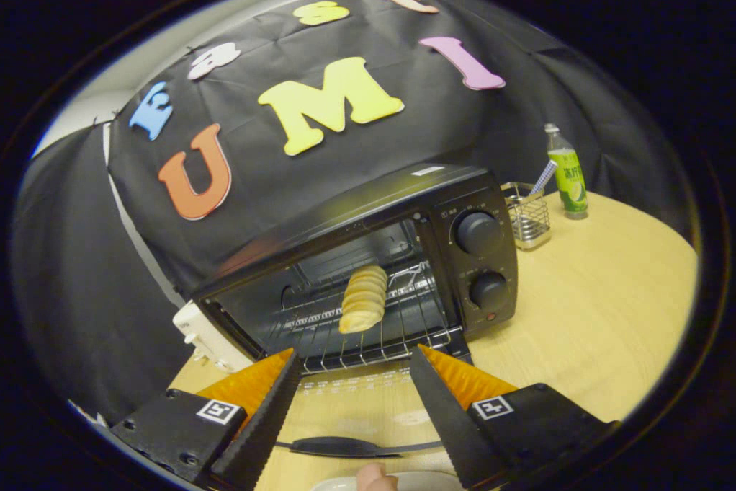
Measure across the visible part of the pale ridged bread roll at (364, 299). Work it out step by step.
Physical size ≈ 4.5 cm
Edge pixels: (342, 297), (385, 302)
Size in pixels = √((385 - 342)² + (302 - 297)²) = 43 px
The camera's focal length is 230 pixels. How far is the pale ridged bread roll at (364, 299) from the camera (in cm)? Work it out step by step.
Depth = focal length × physical size / size in pixels = 230 × 4.5 / 43 = 24.1 cm
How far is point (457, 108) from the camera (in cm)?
47.8
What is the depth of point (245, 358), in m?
0.27
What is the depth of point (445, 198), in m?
0.15
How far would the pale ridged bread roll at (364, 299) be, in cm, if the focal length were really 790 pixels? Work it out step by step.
Depth = focal length × physical size / size in pixels = 790 × 4.5 / 43 = 82.7 cm
